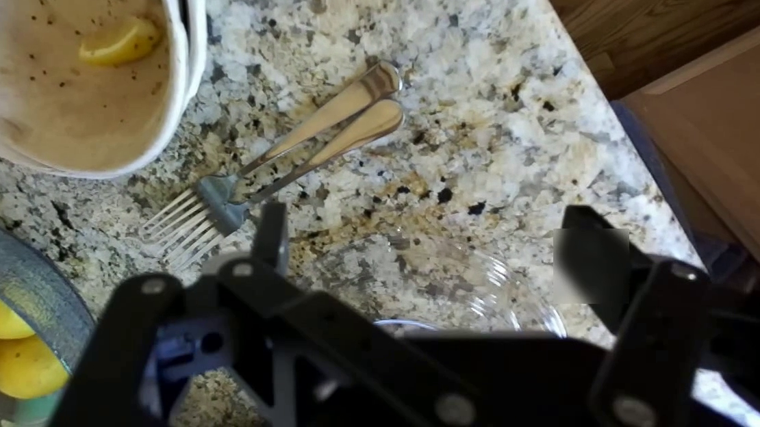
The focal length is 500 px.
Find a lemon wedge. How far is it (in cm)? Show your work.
Location: (120, 42)
Endpoints: (111, 26), (127, 62)
Apparent span = sqrt((127 - 111)^2 + (62 - 26)^2) = 39 px
Actual span ≈ 2.2 cm
Distance from the camera = focal length * actual span / apparent span = 500 * 2.2 / 39 = 28.2 cm
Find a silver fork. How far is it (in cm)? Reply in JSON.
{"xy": [375, 85], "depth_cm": 29.6}
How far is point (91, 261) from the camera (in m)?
0.427
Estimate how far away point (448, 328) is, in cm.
37.3
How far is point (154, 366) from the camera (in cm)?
8.8
